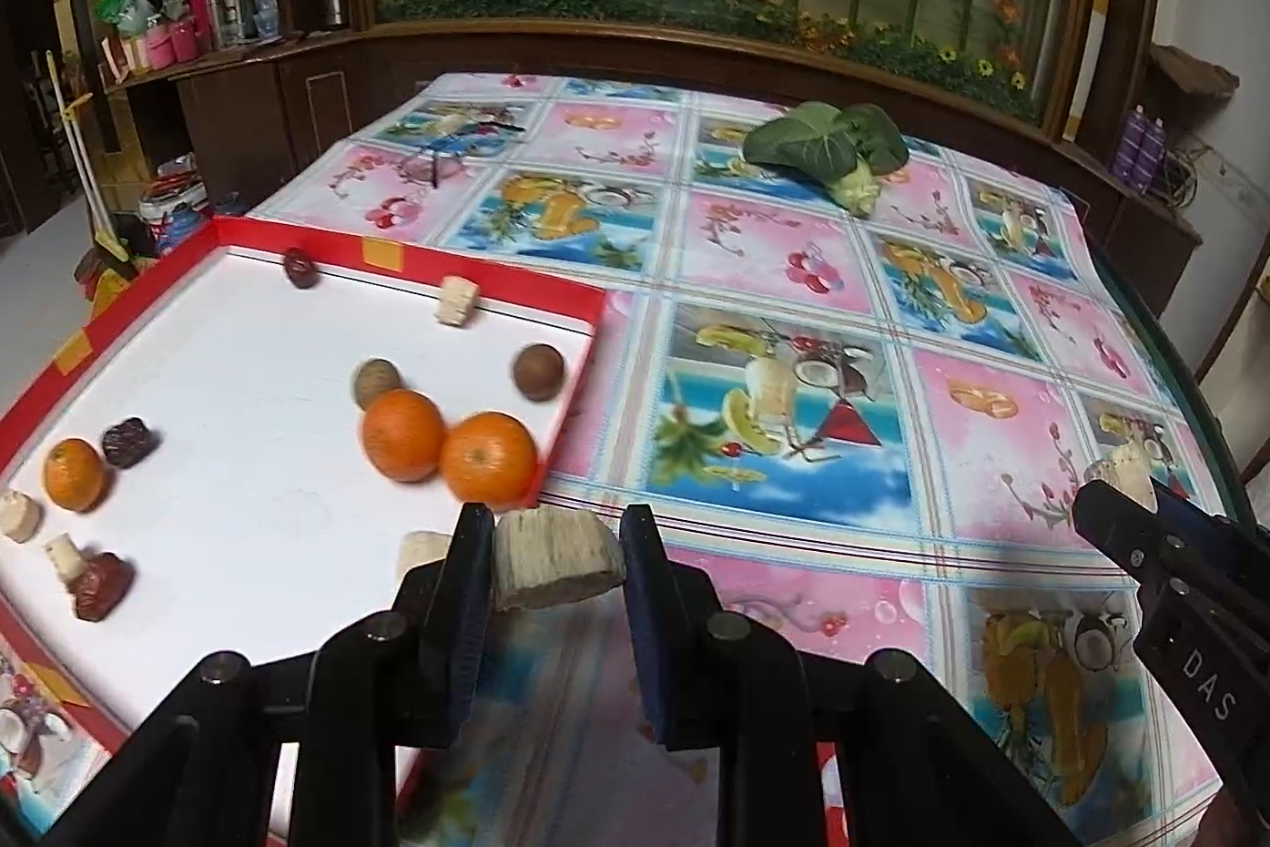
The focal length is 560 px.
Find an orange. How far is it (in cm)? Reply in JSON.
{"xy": [403, 431], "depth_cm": 19.3}
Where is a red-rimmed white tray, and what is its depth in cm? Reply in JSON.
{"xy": [256, 529], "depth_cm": 18.6}
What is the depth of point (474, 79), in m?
0.58
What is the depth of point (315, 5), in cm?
121.1
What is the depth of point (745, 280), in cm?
32.1
